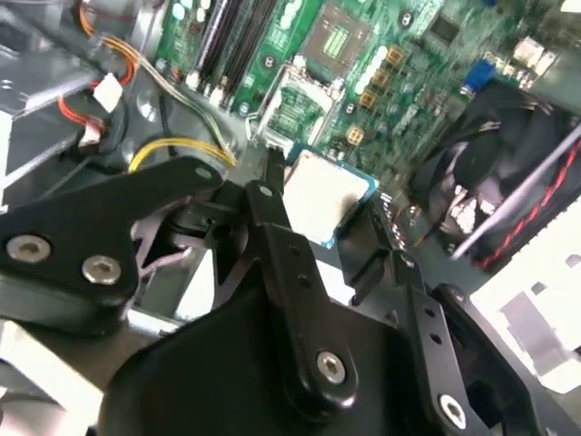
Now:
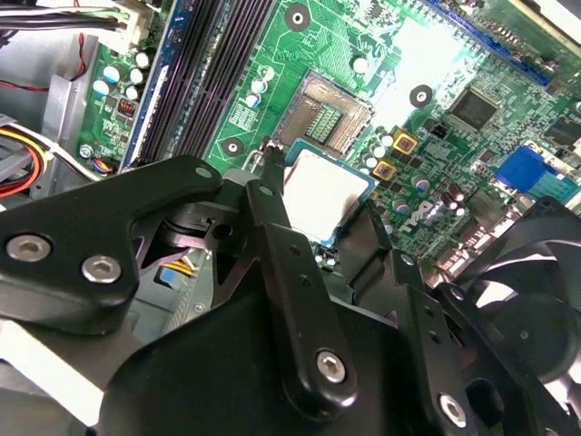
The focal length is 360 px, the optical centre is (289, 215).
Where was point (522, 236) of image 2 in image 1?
[476, 108]
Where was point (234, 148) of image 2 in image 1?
[270, 63]
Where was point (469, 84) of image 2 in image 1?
[440, 10]
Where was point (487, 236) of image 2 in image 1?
hidden
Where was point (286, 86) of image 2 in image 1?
[310, 10]
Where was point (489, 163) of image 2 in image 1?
[458, 72]
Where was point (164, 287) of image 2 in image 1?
hidden
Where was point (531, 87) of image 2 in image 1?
[484, 11]
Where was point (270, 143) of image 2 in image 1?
[296, 57]
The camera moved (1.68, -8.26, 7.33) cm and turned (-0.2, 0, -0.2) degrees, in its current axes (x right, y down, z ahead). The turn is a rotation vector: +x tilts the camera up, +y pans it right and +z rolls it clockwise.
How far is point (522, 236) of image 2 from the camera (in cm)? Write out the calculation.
Match in image 1: (476, 108)
Lens distortion: small
With the camera's turn undone = (476, 108) rotated by (0.2, 0, 0.2) degrees = (477, 107)
Parallax in y = 107 − 236 = -129 px
Pixels from centre = 107 − 215 = -108 px
Depth = (focal length × move down − pixels from centre × move ahead) ÷ parallax = (360 × (-8.26) − (-108) × 7.33) ÷ (-129) = (-2973.6 − (-791.64)) ÷ (-129) = -2181.96 ÷ (-129) = 16.9 cm
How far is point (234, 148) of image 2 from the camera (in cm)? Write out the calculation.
Match in image 1: (270, 63)
Lens distortion: small
With the camera's turn undone = (270, 63) rotated by (0.2, 0, 0.2) degrees = (271, 61)
Parallax in y = 61 − 148 = -87 px
Pixels from centre = 61 − 215 = -154 px
Depth = (focal length × move down − pixels from centre × move ahead) ÷ parallax = (360 × (-8.26) − (-154) × 7.33) ÷ (-87) = (-2973.6 − (-1128.82)) ÷ (-87) = -1844.78 ÷ (-87) = 21.2 cm
